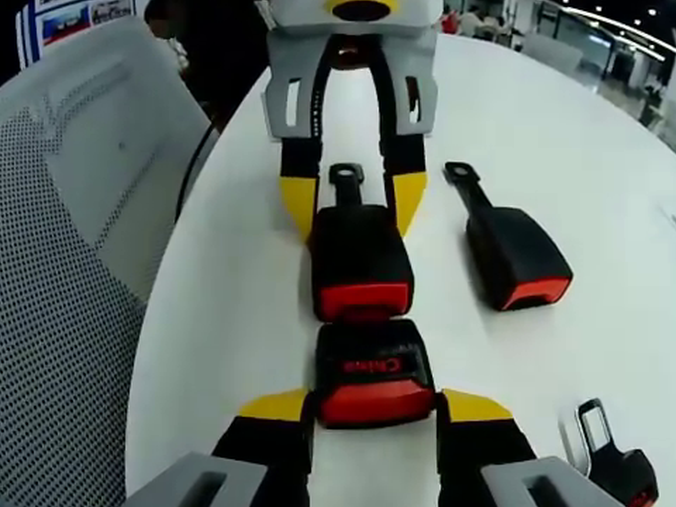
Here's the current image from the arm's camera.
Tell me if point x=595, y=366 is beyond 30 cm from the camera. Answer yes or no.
No.
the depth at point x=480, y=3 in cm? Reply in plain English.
I'd estimate 350.5 cm.
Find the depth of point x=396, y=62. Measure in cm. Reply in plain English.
14.4 cm or so.
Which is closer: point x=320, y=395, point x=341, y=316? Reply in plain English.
Point x=320, y=395, by the look of it.
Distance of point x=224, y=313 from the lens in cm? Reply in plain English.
16.6 cm, roughly.
